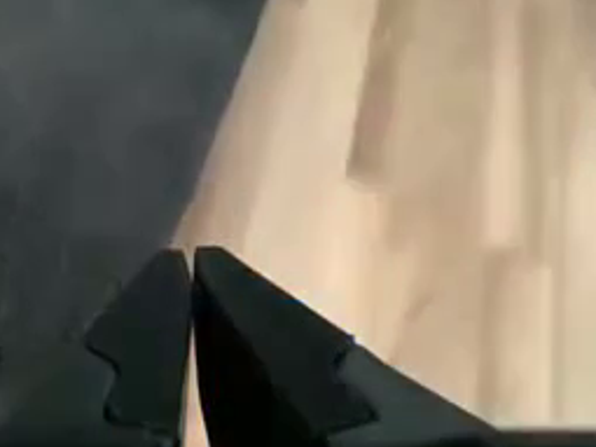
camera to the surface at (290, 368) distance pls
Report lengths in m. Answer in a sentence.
The camera is separated from the surface at (290, 368) by 0.073 m.
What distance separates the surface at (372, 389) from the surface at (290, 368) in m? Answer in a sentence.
The actual distance between the surface at (372, 389) and the surface at (290, 368) is close to 0.007 m.
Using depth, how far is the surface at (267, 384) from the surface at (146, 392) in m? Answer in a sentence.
Measured in 3D, the distance from the surface at (267, 384) to the surface at (146, 392) is 0.013 m.
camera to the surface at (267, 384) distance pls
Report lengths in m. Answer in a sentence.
The range from the camera to the surface at (267, 384) is 0.072 m.
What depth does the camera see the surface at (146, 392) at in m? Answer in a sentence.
The surface at (146, 392) sits 0.064 m from the camera.
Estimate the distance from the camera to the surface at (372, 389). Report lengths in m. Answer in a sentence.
The estimated depth of the surface at (372, 389) from the camera is 0.070 m.
